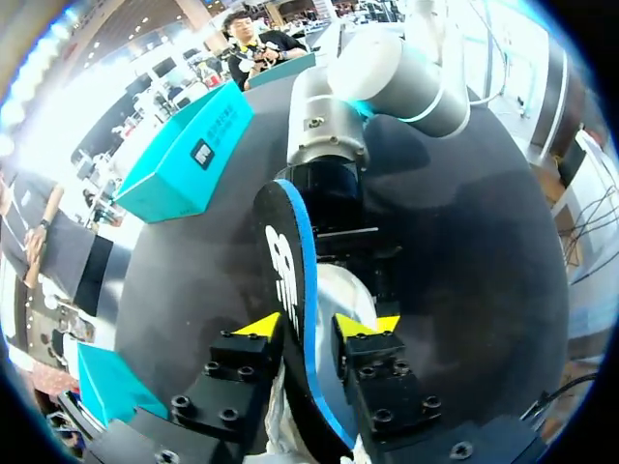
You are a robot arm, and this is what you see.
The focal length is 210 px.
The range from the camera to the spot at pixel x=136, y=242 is 0.46 m.
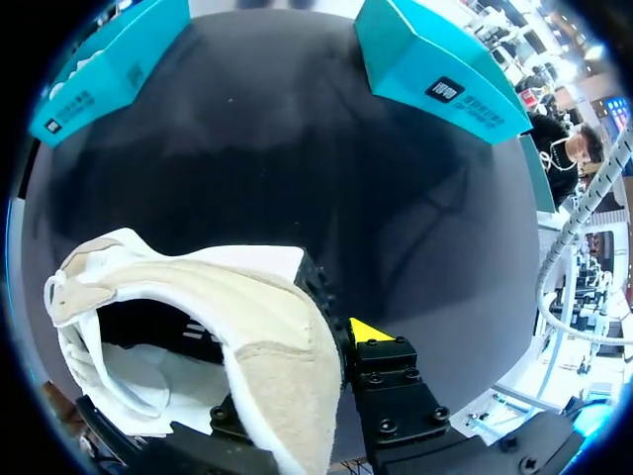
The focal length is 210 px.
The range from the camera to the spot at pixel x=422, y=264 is 0.27 m.
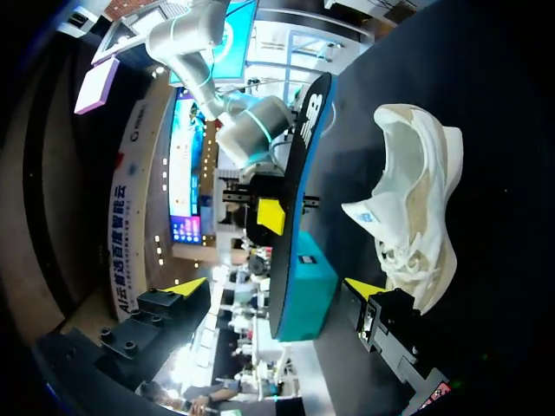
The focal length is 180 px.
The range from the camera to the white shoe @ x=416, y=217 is 0.13 m.
